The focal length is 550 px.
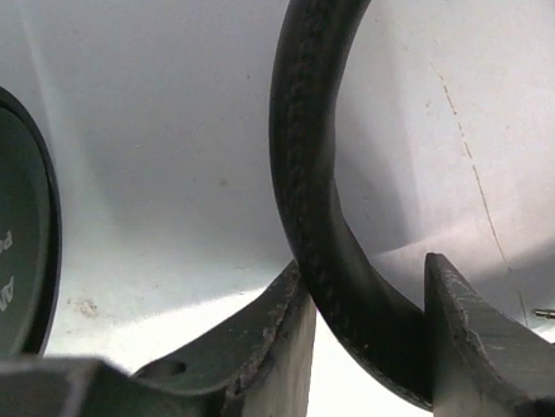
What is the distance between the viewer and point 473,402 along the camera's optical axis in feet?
0.254

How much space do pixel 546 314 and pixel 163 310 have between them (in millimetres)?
118

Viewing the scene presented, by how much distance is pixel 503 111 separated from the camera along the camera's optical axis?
0.148m

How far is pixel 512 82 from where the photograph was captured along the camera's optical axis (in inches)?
5.76

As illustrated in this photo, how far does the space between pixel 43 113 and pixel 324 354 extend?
0.317ft

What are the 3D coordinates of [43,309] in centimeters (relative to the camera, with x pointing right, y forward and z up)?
(-5.1, 13.4, -2.3)

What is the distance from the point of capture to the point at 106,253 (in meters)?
0.147

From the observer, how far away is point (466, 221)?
0.512 feet

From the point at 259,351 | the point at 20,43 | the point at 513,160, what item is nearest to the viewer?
the point at 259,351

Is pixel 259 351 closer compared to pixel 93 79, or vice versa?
pixel 259 351

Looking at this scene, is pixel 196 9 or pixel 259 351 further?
pixel 196 9

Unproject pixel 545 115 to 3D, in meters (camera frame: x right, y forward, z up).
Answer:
(0.079, 0.150, 0.028)

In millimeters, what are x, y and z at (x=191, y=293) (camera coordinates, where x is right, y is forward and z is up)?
(-22, 152, -22)

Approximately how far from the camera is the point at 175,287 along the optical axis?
15.1 cm

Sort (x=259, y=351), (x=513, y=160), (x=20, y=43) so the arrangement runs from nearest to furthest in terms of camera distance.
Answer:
1. (x=259, y=351)
2. (x=20, y=43)
3. (x=513, y=160)

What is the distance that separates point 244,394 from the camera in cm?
7.0

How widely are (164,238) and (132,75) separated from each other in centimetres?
4.1

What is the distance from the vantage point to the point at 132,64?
135 mm

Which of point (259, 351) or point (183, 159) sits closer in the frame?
point (259, 351)

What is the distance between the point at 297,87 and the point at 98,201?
6.1cm

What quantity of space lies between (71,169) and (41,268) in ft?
0.080

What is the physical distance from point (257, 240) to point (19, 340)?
0.057 m

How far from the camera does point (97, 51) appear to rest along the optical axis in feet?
0.439
